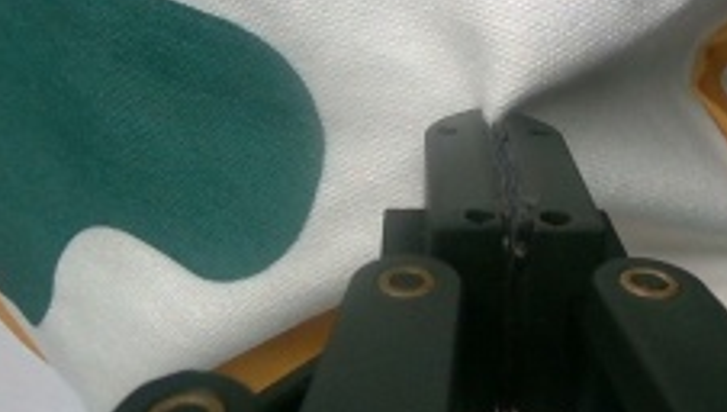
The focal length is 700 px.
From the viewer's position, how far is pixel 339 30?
0.13m

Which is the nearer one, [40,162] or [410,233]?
[410,233]

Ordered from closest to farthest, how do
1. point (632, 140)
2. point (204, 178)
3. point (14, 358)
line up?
point (632, 140) → point (204, 178) → point (14, 358)

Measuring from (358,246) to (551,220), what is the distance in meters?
0.06

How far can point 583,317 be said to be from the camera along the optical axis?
74 mm

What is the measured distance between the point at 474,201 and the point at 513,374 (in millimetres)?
21

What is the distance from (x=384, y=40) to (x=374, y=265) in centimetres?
6.4

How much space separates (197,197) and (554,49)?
85 mm

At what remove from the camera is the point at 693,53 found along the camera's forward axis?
0.435ft

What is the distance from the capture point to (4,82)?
17.0 centimetres

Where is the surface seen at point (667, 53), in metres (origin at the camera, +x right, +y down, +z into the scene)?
(0.057, -0.028, 0.124)

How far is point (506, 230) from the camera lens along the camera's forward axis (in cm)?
8.1

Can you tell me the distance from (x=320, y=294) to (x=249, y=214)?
2.3 centimetres

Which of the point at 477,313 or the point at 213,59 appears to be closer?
the point at 477,313

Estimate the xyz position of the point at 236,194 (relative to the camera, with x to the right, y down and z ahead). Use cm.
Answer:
(-2.6, -0.3, 15.1)

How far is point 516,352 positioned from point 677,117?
0.08 metres

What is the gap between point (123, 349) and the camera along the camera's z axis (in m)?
0.17

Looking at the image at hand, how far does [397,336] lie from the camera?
0.214 ft

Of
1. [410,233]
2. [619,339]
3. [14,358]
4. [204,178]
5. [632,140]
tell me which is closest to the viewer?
[619,339]

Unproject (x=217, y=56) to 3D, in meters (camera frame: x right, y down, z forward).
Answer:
(-0.030, -0.031, 0.143)

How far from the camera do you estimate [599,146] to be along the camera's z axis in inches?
5.02

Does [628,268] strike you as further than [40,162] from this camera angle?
No

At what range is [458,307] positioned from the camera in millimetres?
69
